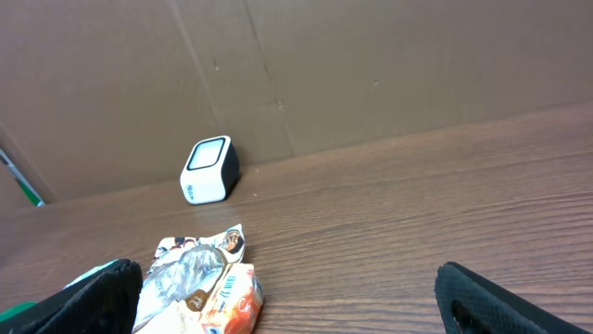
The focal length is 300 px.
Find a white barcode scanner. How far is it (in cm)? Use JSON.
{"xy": [210, 173], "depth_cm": 55.7}
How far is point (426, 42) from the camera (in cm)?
51.8
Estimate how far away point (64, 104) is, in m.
0.72
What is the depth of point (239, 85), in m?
0.62
